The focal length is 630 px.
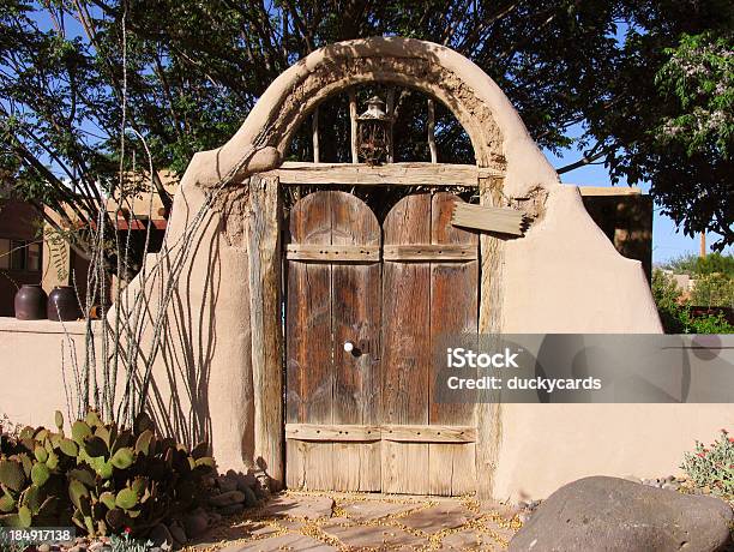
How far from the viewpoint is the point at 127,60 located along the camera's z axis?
25.3ft

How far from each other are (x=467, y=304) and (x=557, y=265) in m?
0.67

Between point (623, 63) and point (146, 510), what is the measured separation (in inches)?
259

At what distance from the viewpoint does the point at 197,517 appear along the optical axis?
396 centimetres

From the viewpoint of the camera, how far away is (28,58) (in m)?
7.42

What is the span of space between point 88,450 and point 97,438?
0.26 feet

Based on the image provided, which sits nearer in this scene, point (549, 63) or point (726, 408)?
point (726, 408)

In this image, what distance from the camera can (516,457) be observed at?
435 cm

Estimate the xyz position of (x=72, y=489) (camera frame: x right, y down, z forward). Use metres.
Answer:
(-1.66, 1.20, 3.56)

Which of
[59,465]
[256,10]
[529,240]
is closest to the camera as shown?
[59,465]

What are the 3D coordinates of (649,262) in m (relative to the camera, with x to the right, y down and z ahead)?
(3.18, -0.16, 7.11)

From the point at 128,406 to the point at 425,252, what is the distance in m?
2.33

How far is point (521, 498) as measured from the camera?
4.33m

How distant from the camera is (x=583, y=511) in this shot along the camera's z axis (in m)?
3.28

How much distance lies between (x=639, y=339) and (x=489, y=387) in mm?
1057

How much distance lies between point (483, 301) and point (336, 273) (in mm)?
1082

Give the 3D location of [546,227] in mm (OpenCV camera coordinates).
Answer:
(1239, -336, 4363)

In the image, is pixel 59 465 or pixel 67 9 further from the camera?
pixel 67 9

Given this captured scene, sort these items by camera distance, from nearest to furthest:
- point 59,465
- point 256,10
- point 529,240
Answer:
point 59,465, point 529,240, point 256,10

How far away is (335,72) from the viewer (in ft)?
15.1

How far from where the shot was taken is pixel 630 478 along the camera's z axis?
425 centimetres

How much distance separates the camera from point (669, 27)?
6770mm

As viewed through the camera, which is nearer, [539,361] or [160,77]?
[539,361]
